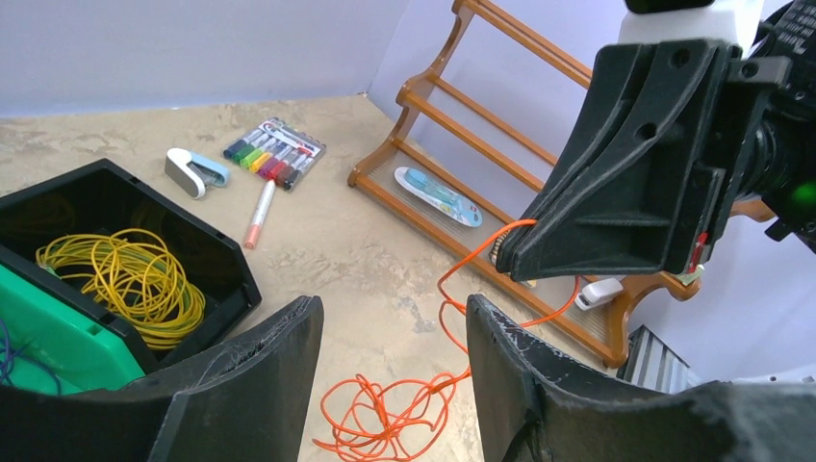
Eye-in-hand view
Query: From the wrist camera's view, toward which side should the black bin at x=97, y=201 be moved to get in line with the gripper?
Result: right
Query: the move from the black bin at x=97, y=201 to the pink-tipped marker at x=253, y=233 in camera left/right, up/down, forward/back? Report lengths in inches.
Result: right by 4.0 inches / down by 1.1 inches / forward by 4.1 inches
